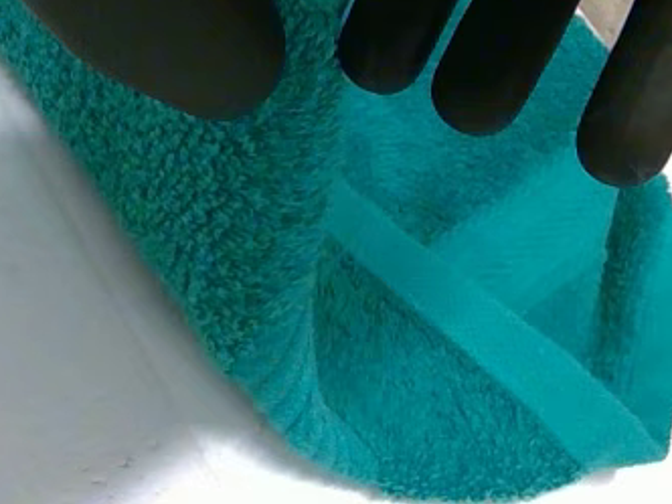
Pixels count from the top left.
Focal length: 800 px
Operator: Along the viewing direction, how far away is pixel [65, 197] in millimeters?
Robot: 187 mm.
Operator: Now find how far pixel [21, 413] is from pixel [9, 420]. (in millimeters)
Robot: 3 mm.
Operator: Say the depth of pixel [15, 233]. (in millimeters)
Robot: 177 mm.
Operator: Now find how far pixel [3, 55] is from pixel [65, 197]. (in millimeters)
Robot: 42 mm.
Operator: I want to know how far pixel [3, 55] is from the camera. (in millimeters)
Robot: 197 mm.
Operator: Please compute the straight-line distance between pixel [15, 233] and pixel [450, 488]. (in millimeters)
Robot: 126 mm.
